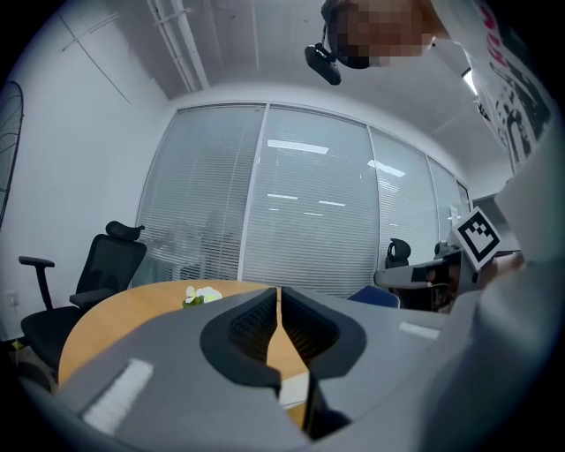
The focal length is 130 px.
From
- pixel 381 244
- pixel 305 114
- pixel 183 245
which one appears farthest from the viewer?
pixel 305 114

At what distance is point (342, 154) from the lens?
1075mm

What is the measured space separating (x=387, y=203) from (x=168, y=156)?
2139 millimetres

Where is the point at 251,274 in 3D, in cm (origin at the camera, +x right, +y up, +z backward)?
(-20.2, -35.3, -90.8)

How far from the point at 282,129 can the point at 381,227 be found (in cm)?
126.6

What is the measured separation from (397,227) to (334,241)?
0.728 m

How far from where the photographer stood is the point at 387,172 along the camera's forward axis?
109.2 centimetres

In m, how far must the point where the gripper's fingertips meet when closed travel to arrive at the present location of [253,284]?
0.838

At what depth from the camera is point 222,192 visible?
96.6 centimetres

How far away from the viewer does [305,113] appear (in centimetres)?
111.0

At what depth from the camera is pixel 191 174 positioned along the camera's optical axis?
0.963 metres

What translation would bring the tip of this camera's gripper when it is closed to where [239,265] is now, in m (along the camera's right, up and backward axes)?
(-0.285, -0.229, -0.777)

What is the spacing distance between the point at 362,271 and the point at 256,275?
0.855 metres

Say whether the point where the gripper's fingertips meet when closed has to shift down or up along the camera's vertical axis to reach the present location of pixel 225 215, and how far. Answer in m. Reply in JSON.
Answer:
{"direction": "up", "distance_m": 0.121}

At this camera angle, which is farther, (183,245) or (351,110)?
(351,110)

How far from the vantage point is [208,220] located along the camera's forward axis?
0.935 m

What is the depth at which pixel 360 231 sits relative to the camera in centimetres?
100.3

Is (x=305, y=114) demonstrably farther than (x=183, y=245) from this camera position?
Yes

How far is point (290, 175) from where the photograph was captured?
3.328 feet

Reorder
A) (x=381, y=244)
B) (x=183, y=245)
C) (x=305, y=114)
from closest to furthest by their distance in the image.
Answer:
1. (x=183, y=245)
2. (x=381, y=244)
3. (x=305, y=114)

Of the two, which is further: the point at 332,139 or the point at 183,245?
the point at 332,139

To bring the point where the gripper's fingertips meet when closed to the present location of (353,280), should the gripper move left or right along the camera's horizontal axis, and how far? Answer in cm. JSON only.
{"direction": "right", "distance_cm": 59.4}

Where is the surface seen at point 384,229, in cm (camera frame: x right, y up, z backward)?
(94.9, -3.7, -102.0)

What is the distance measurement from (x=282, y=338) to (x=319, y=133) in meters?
1.476

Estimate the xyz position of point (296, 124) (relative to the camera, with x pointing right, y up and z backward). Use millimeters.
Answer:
(159, 961, -1082)

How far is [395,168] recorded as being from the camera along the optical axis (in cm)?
111.1

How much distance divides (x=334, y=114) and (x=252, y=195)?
123.8 centimetres
